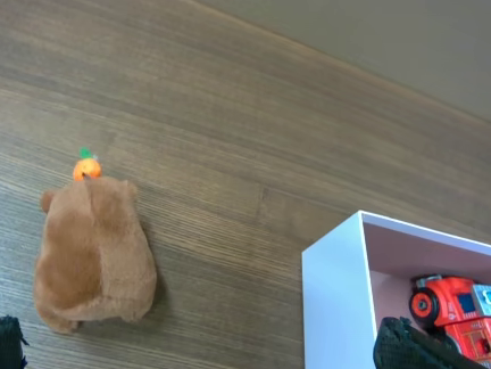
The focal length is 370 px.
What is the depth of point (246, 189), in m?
0.385
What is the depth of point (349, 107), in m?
0.501
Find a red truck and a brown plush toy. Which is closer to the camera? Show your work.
Red truck: at (464, 311), depth ≈ 32.0 cm
Brown plush toy: at (94, 281), depth ≈ 22.1 cm
Depths: 22.1 < 32.0
Answer: brown plush toy
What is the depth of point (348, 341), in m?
0.264
